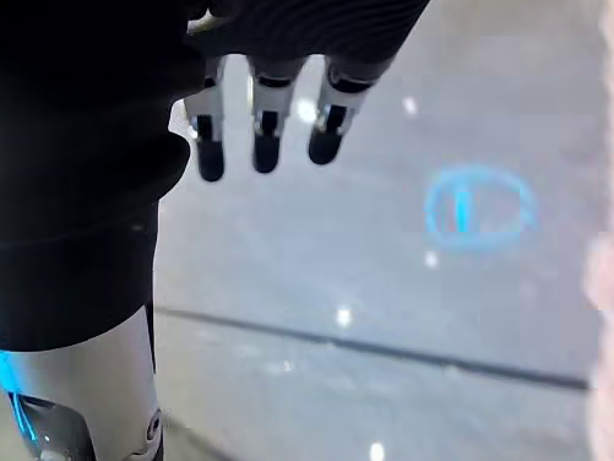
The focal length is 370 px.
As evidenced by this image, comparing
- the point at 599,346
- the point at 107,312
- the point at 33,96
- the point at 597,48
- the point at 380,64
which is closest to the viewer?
the point at 33,96

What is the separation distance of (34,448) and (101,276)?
42mm

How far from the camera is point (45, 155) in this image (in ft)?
0.14

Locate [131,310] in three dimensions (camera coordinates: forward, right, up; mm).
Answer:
(69, -34, -15)

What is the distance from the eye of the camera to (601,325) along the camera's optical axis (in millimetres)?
183

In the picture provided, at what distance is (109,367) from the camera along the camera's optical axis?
0.07 metres

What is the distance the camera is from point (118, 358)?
0.226 ft

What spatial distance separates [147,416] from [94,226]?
49 mm

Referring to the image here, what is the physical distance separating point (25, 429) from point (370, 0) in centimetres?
10.2

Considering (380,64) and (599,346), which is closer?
(380,64)

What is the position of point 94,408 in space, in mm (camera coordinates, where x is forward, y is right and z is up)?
(70, -42, -35)

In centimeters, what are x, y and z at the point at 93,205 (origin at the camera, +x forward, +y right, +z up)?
(5.1, -3.1, 0.4)

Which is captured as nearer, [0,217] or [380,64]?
[0,217]

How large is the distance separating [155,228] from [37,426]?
0.04 metres

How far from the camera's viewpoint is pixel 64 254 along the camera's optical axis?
0.183 ft

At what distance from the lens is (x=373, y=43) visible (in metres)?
0.08

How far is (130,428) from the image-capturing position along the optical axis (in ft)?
0.25

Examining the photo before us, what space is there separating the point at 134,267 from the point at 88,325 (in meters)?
0.01

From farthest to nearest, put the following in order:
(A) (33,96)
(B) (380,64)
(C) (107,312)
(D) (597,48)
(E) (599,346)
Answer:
1. (E) (599,346)
2. (D) (597,48)
3. (B) (380,64)
4. (C) (107,312)
5. (A) (33,96)

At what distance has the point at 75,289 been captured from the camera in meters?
0.06

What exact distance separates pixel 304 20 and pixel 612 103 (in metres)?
0.15

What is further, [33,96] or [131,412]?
[131,412]

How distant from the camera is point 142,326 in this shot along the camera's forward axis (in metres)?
0.07
